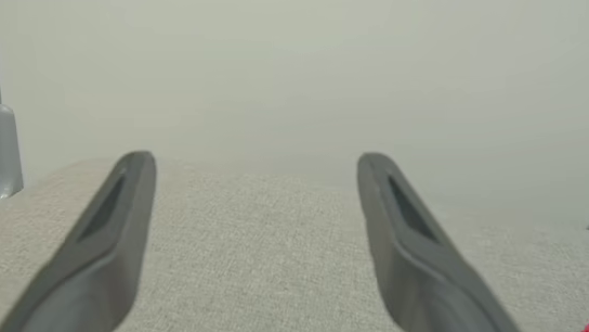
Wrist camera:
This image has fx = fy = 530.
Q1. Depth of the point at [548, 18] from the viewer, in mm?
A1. 647 mm

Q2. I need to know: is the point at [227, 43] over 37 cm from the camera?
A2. Yes

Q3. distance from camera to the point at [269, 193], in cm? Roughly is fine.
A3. 46 cm

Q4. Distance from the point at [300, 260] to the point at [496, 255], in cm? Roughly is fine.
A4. 15 cm

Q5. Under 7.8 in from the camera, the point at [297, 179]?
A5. No

